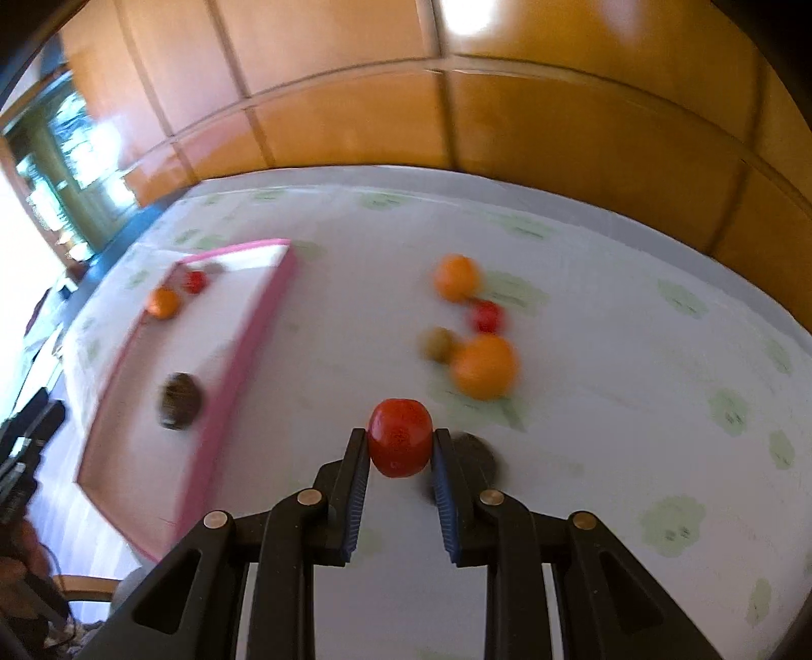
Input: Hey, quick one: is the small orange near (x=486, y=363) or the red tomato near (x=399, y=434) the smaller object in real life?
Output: the red tomato
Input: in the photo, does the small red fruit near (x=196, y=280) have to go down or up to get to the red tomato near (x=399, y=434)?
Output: down
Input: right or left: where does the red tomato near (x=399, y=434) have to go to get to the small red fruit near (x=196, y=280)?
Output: left
